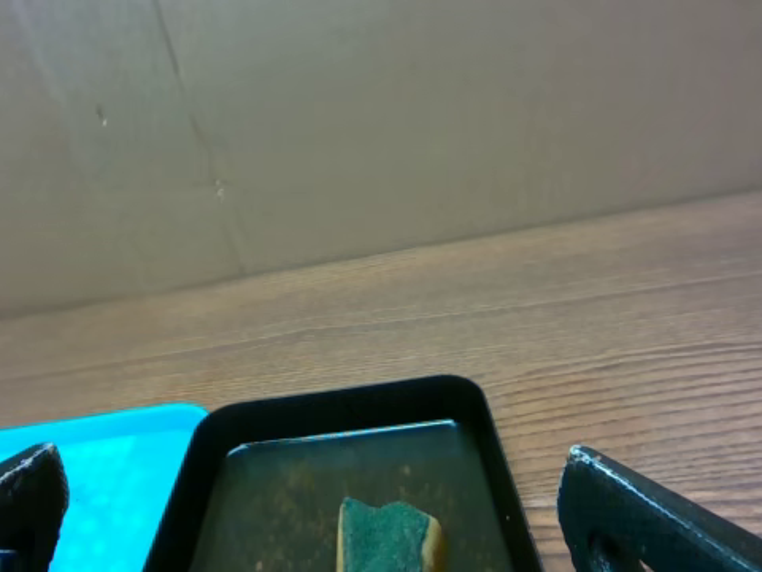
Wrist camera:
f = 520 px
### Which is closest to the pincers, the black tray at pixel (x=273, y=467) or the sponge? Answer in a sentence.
That would be the sponge.

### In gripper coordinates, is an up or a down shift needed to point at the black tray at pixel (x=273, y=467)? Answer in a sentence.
It's down.

